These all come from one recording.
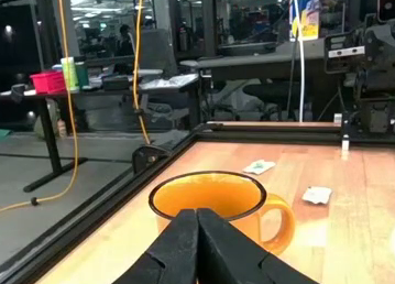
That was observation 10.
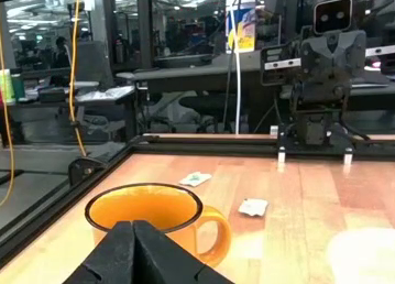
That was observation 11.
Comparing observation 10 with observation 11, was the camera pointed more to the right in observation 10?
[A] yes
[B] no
B
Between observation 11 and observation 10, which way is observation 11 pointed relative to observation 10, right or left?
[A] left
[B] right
B
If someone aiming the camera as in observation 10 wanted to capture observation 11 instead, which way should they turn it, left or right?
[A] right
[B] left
A
